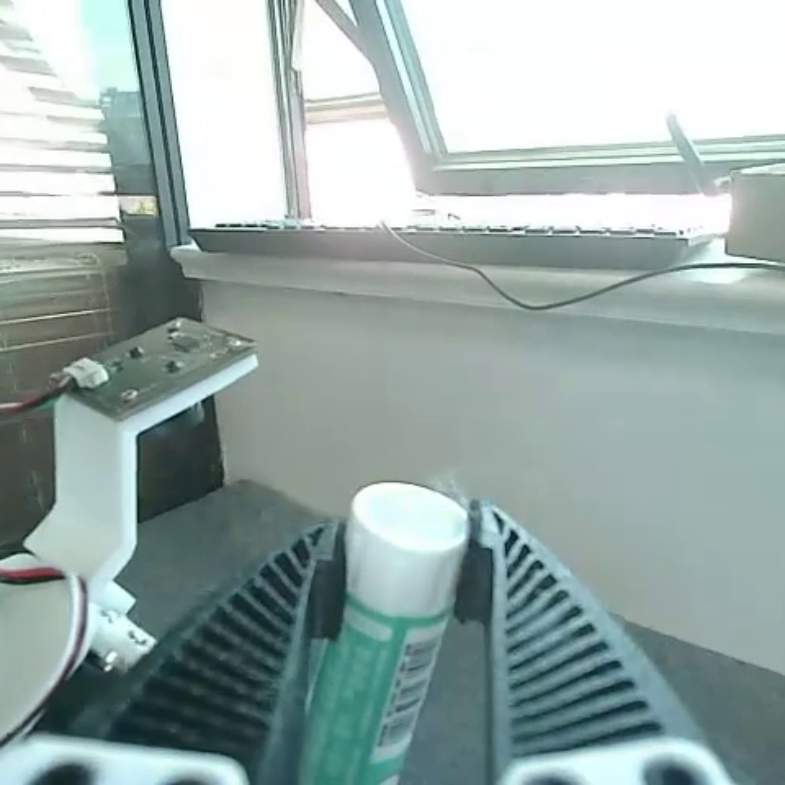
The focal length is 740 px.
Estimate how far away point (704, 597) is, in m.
0.508
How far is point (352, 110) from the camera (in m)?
0.870
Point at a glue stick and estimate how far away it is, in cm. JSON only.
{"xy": [375, 656], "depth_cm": 12.5}
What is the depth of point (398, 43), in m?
0.814
